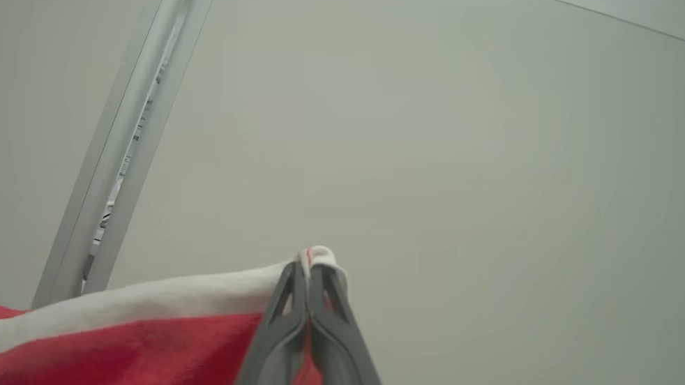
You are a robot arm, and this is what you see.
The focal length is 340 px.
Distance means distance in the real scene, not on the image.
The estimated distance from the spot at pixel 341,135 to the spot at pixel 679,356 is 44.5 centimeters.
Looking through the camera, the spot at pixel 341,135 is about 40.2 centimeters away.
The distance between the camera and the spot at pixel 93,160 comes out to 38.5 centimeters.
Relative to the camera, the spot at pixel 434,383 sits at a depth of 35.7 centimeters.
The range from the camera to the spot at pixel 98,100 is 39.2 centimeters.
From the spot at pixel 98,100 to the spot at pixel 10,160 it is 13.3 centimeters.
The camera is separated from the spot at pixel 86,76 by 39.6 centimeters.
